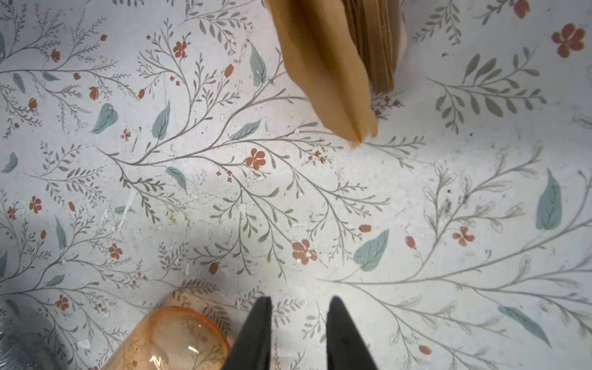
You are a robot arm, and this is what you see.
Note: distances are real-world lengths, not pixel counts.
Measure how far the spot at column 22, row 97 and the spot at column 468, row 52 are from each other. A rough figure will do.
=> 40 cm
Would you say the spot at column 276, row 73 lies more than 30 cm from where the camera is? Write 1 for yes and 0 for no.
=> 0
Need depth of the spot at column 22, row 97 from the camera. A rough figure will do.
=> 26 cm
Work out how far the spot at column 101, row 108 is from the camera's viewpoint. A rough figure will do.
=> 24 cm
